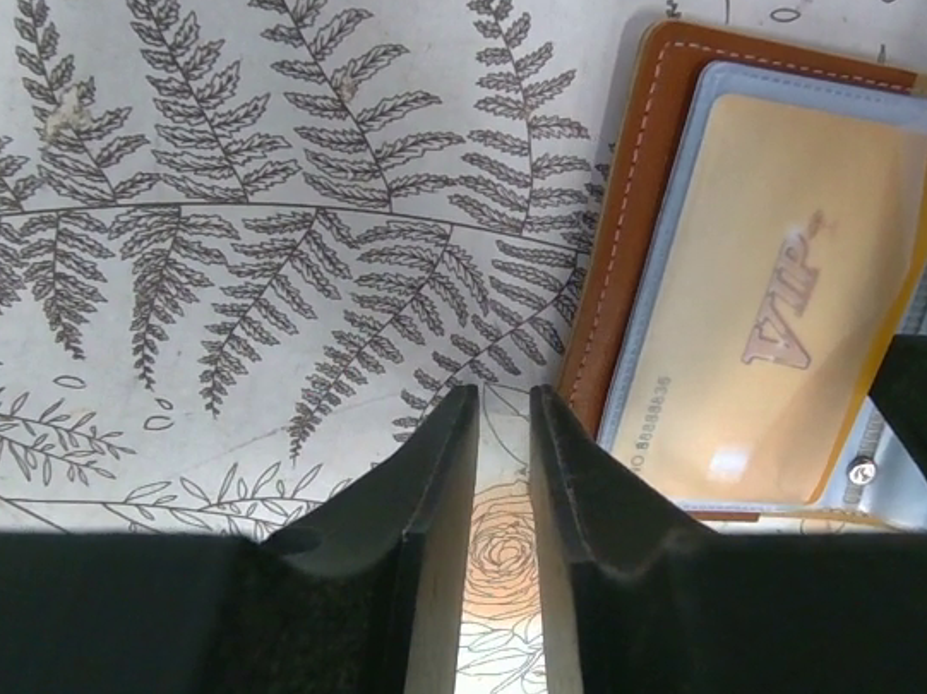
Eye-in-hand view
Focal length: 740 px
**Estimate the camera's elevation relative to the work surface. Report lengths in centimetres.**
13.2

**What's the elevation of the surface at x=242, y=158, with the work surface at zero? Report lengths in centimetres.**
0.0

